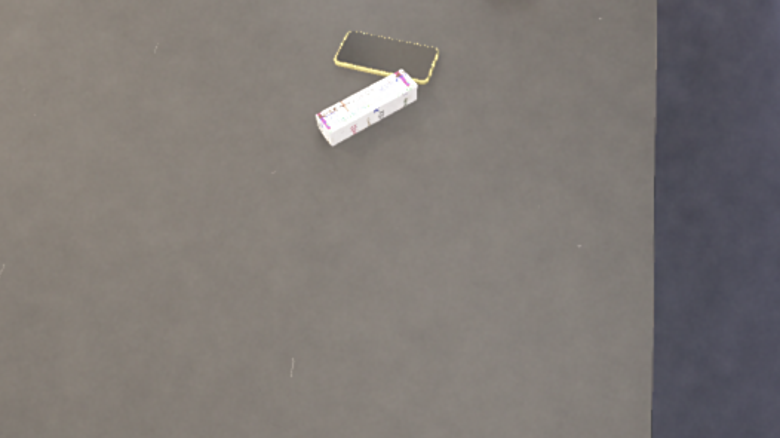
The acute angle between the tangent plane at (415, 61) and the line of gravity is 90 degrees.
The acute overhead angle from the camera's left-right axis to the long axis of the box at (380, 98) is 34 degrees.
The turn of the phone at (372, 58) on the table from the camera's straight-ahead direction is 70 degrees.
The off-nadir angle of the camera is 25 degrees.
